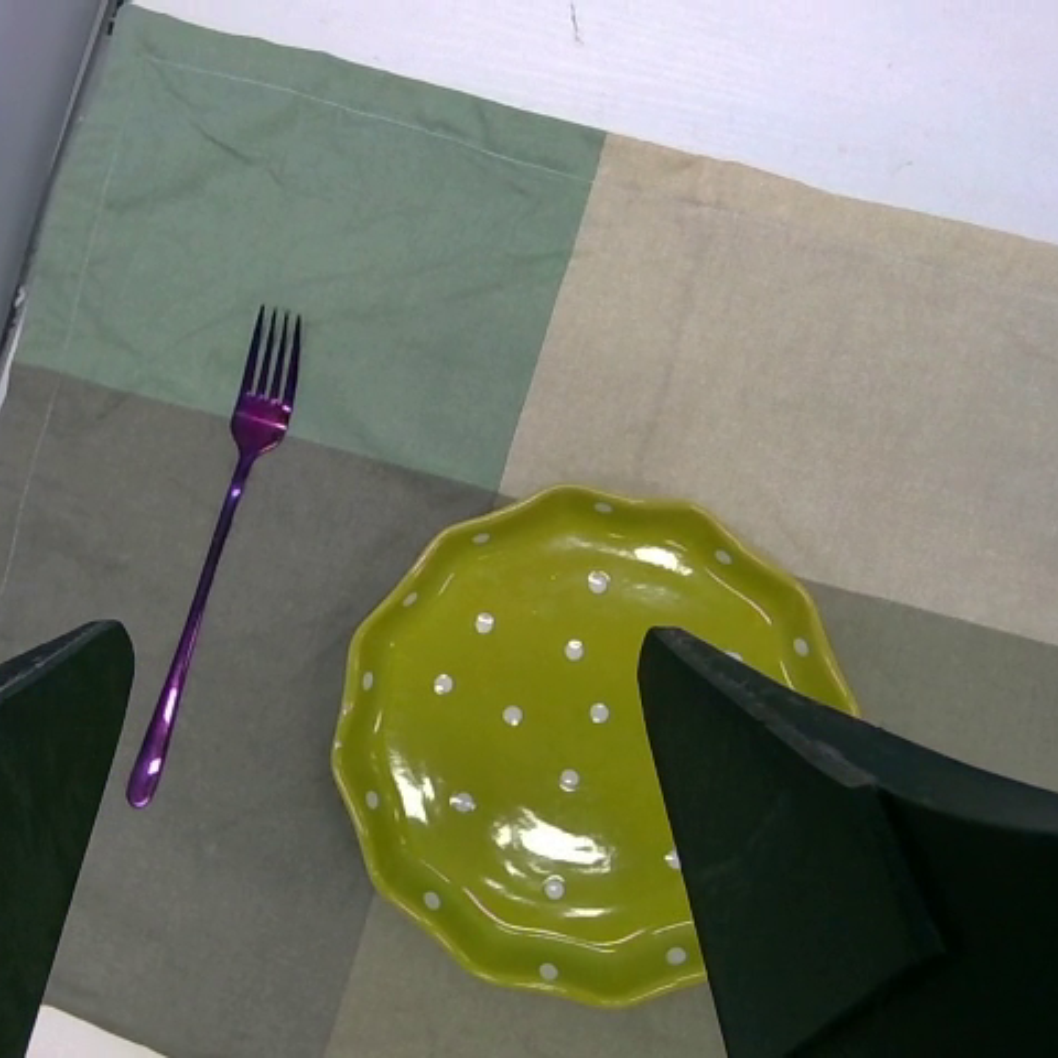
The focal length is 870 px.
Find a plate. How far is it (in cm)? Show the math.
Position in the image: (591, 750)
Edges: (445, 949), (702, 509)
Span in the image = sqrt((702 - 445)^2 + (949 - 509)^2) = 510 px
Physical span ≈ 19.2 cm
Distance from the camera = focal length * physical span / span in the image = 870 * 19.2 / 510 = 32.8 cm
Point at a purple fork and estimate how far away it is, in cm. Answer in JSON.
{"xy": [261, 419], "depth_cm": 35.7}
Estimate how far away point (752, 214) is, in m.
0.345
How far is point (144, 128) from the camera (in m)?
0.363
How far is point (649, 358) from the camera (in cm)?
34.6
